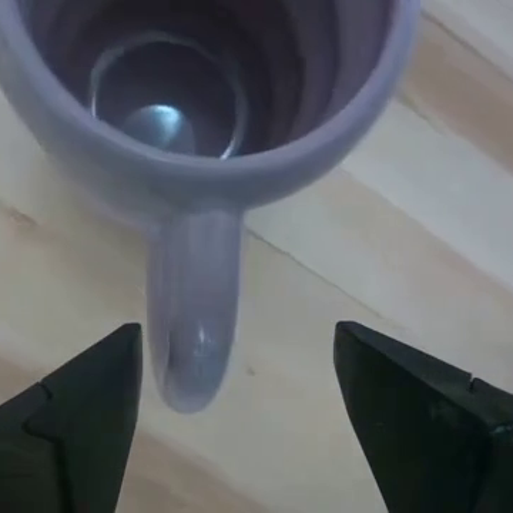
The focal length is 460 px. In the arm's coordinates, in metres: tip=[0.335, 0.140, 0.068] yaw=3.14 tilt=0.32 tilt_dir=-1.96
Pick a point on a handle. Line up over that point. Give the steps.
Handle: pixel (197, 241)
Spot straight below the gripper: (195, 290)
Gap right in the picture ≈ -0.012 m
Gap up in the picture ≈ 0.023 m
Picture right, in the arm's axes = (cos(yaw), sin(yaw)) = (cos(3.14), sin(3.14)) = (-1.000, 0.002)
Picture up, in the arm's axes = (-sin(yaw), cos(yaw)) = (-0.002, -1.000)
Move = gap right × picture right + gap up × picture up = -0.012 × (-1.000, 0.002) + 0.023 × (-0.002, -1.000) = (0.012, -0.023) m
New position = tip + move = (0.335, 0.140) + (0.012, -0.023) = (0.347, 0.117) m
Length of the move = √(0.012² + (-0.023)²) = 0.026 m
Already lined up (within 0.02 m)? 0.026 ≥ 0.02, so no
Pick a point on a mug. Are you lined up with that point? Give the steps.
Mug: pixel (197, 101)
Spot straight below the gripper: (195, 290)
Gap right in the picture ≈ 0.000 m
Gap up in the picture ≈ 0.076 m
Picture right, in the arm's axes = (cos(yaw), sin(yaw)) = (cos(3.14), sin(3.14)) = (-1.000, 0.002)
Picture up, in the arm's axes = (-sin(yaw), cos(yaw)) = (-0.002, -1.000)
Move = gap right × picture right + gap up × picture up = 0.000 × (-1.000, 0.002) + 0.076 × (-0.002, -1.000) = (0.000, -0.076) m
New position = tip + move = (0.335, 0.140) + (0.000, -0.076) = (0.335, 0.064) m
Length of the move = √(0.000² + (-0.076)²) = 0.076 m
Lined up (within 0.02 m)? 0.076 ≥ 0.02, so no
